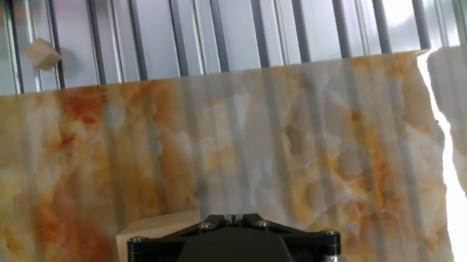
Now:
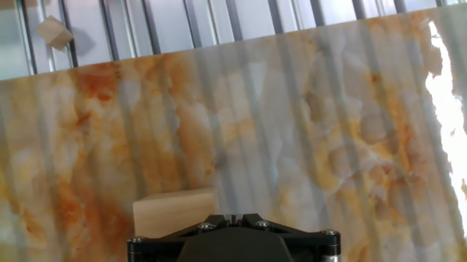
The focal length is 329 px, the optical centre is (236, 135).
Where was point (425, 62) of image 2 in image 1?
[406, 103]
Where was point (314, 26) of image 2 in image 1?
[299, 62]
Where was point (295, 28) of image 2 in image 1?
[281, 63]
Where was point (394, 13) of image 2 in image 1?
[379, 53]
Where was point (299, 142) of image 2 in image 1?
[278, 174]
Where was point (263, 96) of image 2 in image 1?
[245, 127]
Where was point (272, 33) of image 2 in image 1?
[258, 67]
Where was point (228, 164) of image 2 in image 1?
[208, 193]
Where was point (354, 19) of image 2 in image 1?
[339, 57]
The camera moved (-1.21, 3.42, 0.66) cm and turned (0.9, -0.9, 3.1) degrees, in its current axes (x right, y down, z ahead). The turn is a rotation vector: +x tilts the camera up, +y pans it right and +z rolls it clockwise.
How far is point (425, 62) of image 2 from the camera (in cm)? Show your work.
In image 1: (406, 103)
Lens distortion: small
Corrected for the turn = (406, 103) rotated by (-0.9, 0.9, -3.1) degrees = (410, 99)
Shift in y = 99 - 62 = 37 px
Pixels from centre = 99 - 135 = -36 px
Depth = (focal length × move down - pixels from centre × move ahead) / shift = (329 × 3.42 - (-36) × 0.66) / 37 = (1125.18 - (-23.76)) / 37 = 1148.94 / 37 = 31.1 cm
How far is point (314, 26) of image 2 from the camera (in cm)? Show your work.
In image 1: (299, 62)
Lens distortion: small
Corrected for the turn = (299, 62) rotated by (-0.9, 0.9, -3.1) degrees = (300, 64)
Shift in y = 64 - 26 = 38 px
Pixels from centre = 64 - 135 = -71 px
Depth = (focal length × move down - pixels from centre × move ahead) / shift = (329 × 3.42 - (-71) × 0.66) / 38 = (1125.18 - (-46.86)) / 38 = 1172.04 / 38 = 30.8 cm
